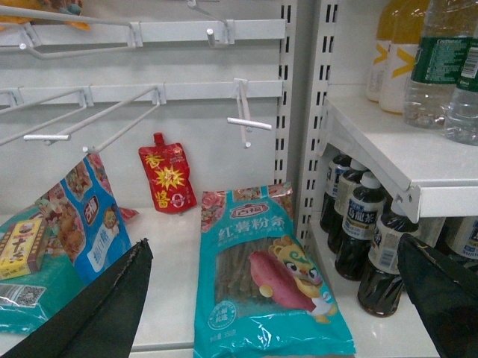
Teleop check: in the wrist view, should I jog up or down to line up with the teal noodle packet, and how far in centimeters? 26.8 centimetres down
Approach-axis distance from fingertips to the teal noodle packet, please. [centimeters] around 23.7 centimetres
